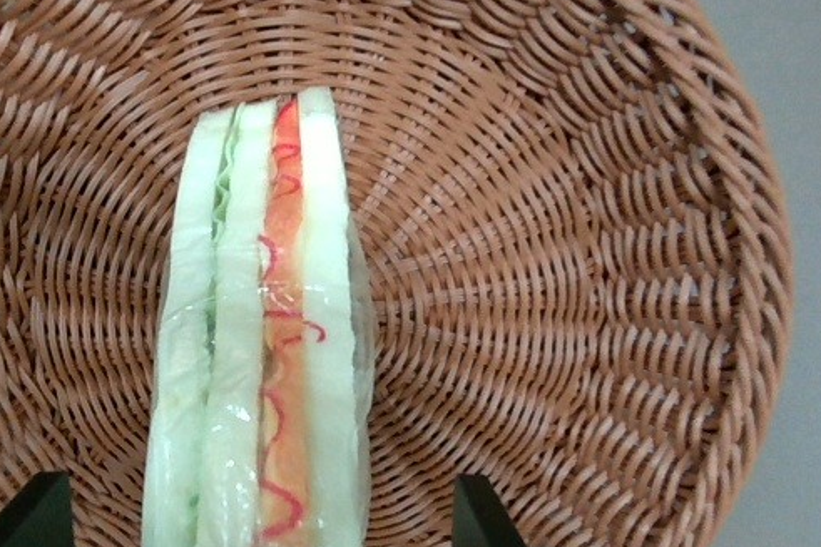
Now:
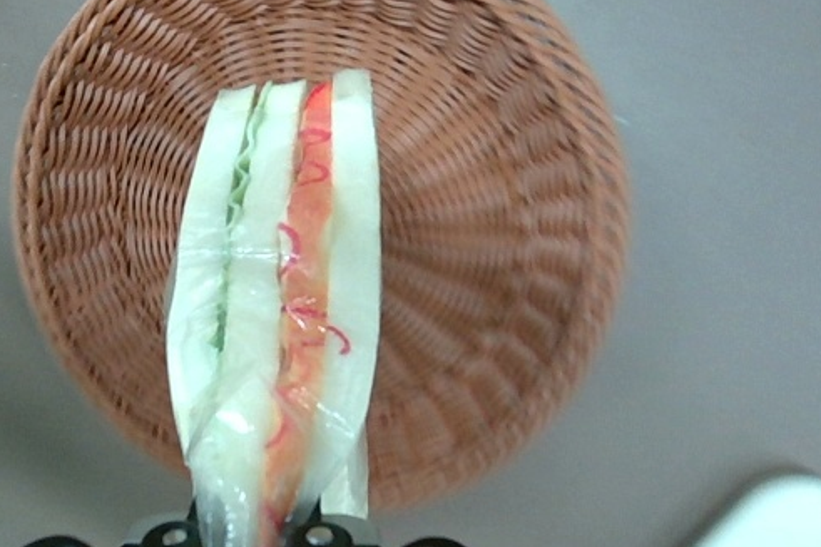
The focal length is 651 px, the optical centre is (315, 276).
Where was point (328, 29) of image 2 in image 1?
[343, 27]
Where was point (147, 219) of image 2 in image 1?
[64, 294]
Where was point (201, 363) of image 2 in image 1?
moved
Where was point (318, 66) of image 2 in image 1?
[327, 77]
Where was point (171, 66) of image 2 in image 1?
[110, 69]
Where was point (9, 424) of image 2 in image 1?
out of view
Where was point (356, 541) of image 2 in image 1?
on the gripper
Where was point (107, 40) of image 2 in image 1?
[11, 18]
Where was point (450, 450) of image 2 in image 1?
out of view
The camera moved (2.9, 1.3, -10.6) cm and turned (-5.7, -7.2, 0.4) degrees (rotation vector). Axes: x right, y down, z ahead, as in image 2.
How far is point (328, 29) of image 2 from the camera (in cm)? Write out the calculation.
Same point in image 1: (343, 27)
Lens distortion: small
Without the rotation = (343, 27) rotated by (5.7, 7.2, -0.4) degrees = (427, -55)
Shift in x = 427 − 328 = 99 px
Pixels from centre = 427 − 315 = 112 px
Depth = (focal length × move right − pixels from centre × move ahead) ÷ shift = (651 × 2.9 − 112 × (-10.6)) ÷ 99 = (1887.9 − (-1187.2)) ÷ 99 = 3075.1 ÷ 99 = 31.1 cm
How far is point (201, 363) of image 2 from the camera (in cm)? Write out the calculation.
Same point in image 1: it moved, so can't triangulate
Estimated depth ≈ 14.6 cm
